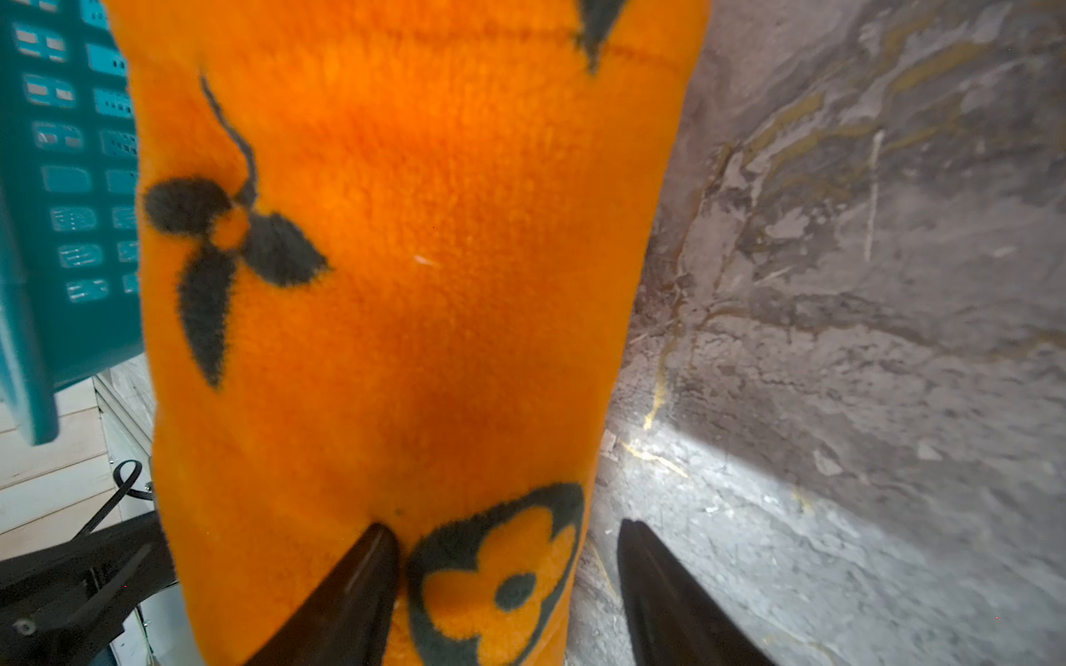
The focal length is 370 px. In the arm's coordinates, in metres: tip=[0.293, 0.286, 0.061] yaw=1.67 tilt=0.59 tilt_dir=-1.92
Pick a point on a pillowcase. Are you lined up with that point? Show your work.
Pillowcase: pixel (403, 288)
Going straight down, the gripper lands at: (517, 542)
Error right in the image: about -0.014 m
Error up in the image: about 0.062 m
Image right, in the arm's axes = (cos(yaw), sin(yaw)) = (cos(1.67), sin(1.67)) = (-0.099, 0.995)
Image up, in the arm's axes = (-sin(yaw), cos(yaw)) = (-0.995, -0.099)
Move = error right * image right + error up * image up = -0.014 * (-0.099, 0.995) + 0.062 * (-0.995, -0.099) = (-0.060, -0.020) m
Goal = tip + move = (0.293, 0.286) + (-0.060, -0.020) = (0.233, 0.266) m
Length of the move = sqrt((-0.060)^2 + (-0.020)^2) = 0.063 m
Lined up (within 0.02 m)? 0.063 >= 0.02, so no
